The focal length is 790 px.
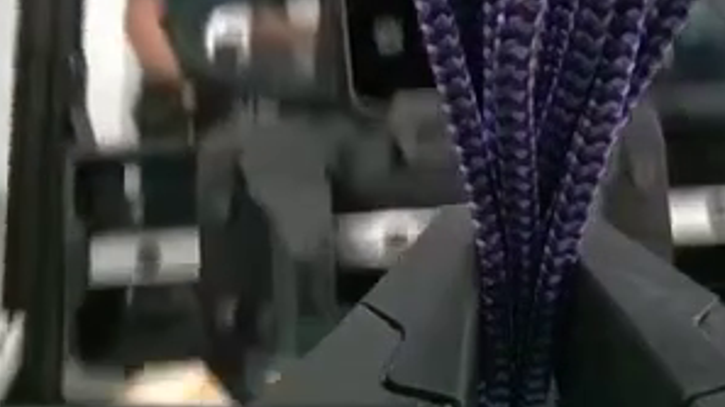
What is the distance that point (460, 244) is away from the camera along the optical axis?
0.091 m

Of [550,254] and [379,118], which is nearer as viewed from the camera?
[550,254]

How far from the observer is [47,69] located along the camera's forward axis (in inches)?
22.44

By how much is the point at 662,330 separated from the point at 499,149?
27 millimetres

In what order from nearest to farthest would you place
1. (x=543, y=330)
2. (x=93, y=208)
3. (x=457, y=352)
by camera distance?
(x=457, y=352), (x=543, y=330), (x=93, y=208)

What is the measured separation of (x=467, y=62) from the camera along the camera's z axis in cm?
8.5

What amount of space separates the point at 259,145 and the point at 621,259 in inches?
4.97

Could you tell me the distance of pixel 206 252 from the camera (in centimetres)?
20.2

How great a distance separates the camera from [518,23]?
0.255 feet

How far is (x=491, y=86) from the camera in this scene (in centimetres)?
8.3

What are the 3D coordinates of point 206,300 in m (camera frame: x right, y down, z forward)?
(-0.037, 0.023, 0.201)

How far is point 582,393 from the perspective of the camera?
0.084 m

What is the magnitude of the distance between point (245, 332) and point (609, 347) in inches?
4.84

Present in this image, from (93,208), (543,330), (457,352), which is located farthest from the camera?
(93,208)

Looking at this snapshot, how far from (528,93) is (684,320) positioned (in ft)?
0.093

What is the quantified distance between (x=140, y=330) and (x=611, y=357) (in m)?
0.158

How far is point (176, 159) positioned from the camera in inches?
8.32

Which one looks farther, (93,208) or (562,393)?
(93,208)

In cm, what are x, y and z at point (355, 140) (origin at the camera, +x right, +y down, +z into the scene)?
(-0.1, -1.7, 21.1)

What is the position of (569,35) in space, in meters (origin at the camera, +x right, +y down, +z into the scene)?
(0.022, -0.018, 0.081)

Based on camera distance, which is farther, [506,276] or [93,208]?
[93,208]

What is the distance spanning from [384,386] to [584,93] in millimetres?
39

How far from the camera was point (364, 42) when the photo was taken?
0.230m
